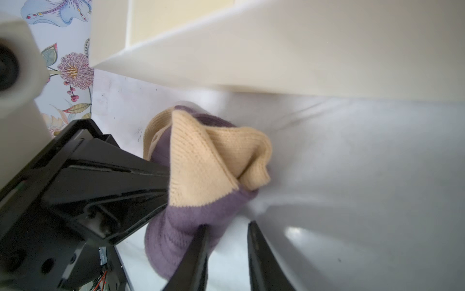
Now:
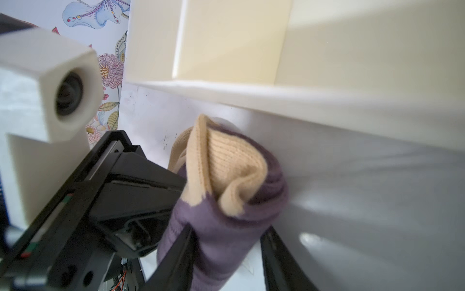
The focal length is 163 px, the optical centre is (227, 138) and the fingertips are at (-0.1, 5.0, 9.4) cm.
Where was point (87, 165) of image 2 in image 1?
[47, 153]
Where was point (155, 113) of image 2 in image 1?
[128, 108]
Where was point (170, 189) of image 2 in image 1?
[133, 173]
